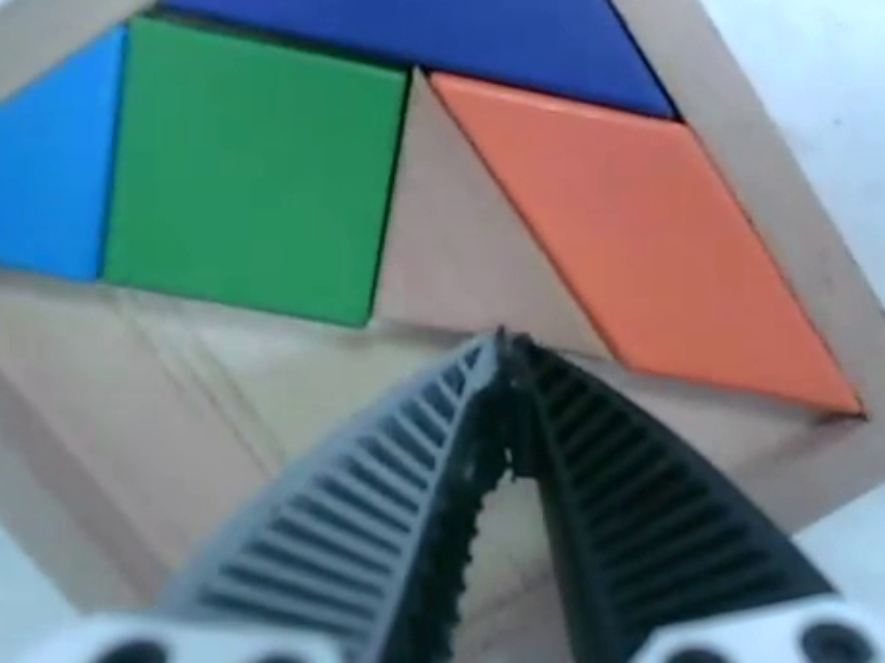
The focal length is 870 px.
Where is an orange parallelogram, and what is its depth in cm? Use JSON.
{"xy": [645, 239], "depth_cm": 11.6}
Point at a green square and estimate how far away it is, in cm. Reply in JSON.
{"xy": [252, 191], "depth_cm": 11.3}
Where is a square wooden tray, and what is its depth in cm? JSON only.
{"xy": [799, 227], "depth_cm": 11.8}
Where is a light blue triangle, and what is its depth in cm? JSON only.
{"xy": [22, 162], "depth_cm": 11.2}
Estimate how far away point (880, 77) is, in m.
0.124
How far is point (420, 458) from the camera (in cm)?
10.0
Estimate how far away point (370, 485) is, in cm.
9.5
